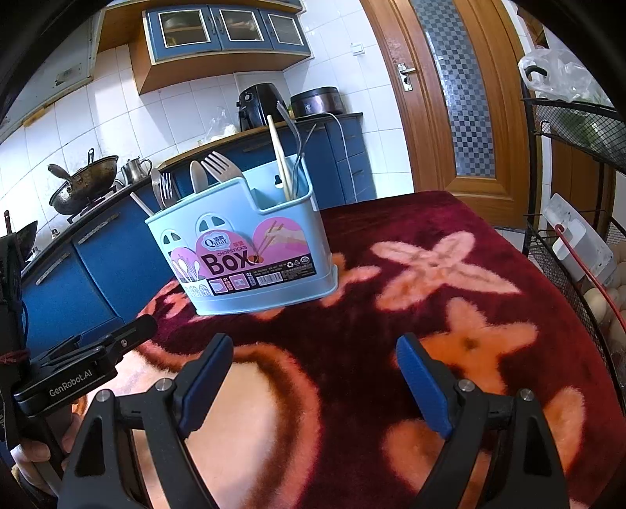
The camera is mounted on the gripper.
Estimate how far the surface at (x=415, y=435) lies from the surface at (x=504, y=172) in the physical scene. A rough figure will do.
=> Close to 150 cm.
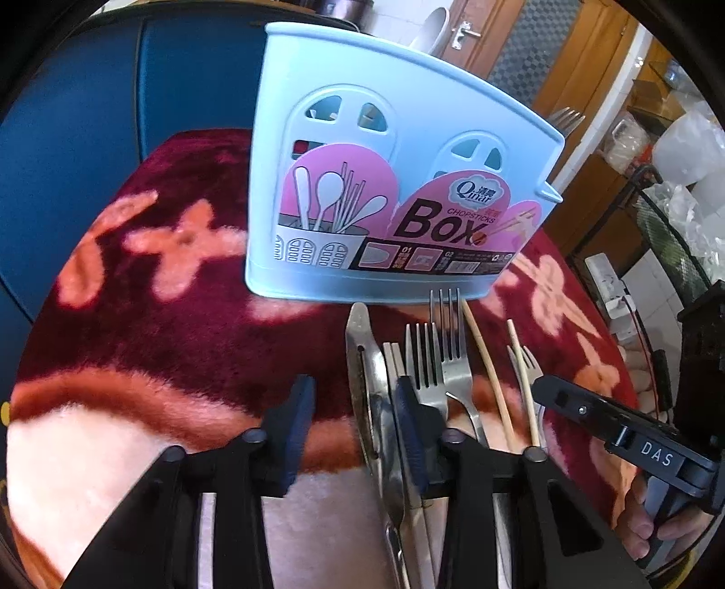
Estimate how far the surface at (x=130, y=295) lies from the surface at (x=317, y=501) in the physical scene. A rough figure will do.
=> Close to 15 cm.
